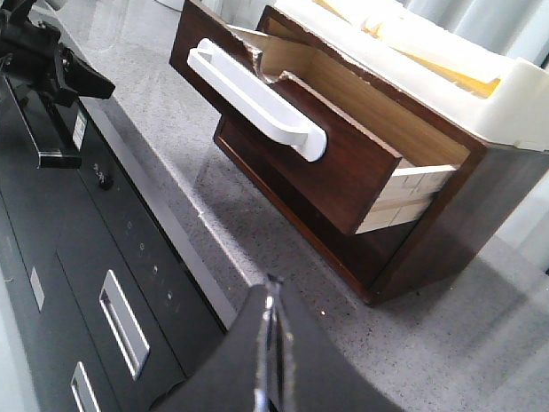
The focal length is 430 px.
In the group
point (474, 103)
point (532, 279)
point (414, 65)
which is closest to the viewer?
point (474, 103)

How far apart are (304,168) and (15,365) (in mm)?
1113

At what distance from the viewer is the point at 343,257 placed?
496mm

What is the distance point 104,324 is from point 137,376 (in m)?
0.13

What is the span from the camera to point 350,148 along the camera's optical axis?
340 millimetres

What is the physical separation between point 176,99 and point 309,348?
2.329 ft

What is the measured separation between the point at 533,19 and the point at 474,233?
1.698 ft

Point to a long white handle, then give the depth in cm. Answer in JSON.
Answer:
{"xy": [255, 94], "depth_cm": 40.8}

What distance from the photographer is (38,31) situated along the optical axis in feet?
1.54

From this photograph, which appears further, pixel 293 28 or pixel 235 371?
pixel 293 28

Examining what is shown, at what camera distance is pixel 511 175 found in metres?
0.48

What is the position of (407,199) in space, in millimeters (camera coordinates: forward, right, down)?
(376, 115, -6)

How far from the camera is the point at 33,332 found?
1.08m

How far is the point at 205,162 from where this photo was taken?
1.963 ft

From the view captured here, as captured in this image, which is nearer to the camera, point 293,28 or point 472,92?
point 472,92

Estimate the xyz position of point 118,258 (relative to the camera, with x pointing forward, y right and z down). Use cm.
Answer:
(67.7, -24.1, 8.1)

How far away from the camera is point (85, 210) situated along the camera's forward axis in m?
0.77

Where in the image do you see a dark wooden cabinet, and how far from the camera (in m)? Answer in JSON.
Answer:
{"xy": [432, 233], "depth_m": 0.438}

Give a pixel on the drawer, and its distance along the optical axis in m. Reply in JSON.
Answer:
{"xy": [343, 162], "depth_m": 0.347}

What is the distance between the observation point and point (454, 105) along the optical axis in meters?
0.41
